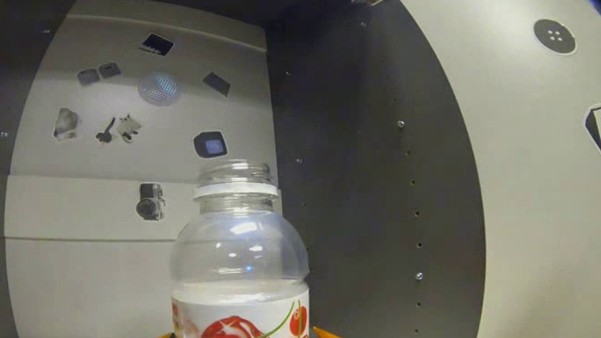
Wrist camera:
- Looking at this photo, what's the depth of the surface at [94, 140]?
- roughly 26.7 centimeters
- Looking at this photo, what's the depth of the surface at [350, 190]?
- roughly 30.8 centimeters
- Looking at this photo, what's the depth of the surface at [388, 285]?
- roughly 24.8 centimeters
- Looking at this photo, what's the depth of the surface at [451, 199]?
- roughly 21.8 centimeters
